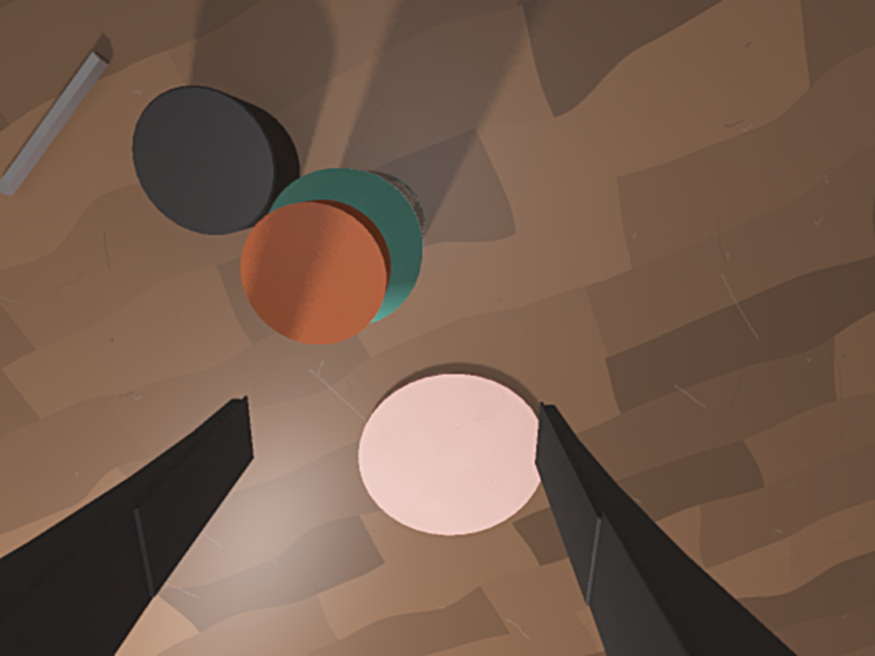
Should the jaws be shifted right to match up with the bottle? Write 1 for yes and 0 for no.
0

Am I to the right of the driver bit, meaning I should slide left? Write 1 for yes and 0 for no.
1

Please find the distance between the cylinder and the gripper's fingertips. I need it in centimetres.
11.7

How much farther forward along the tool axis is the driver bit than the fingertips? I need it in centimetres.
9.1

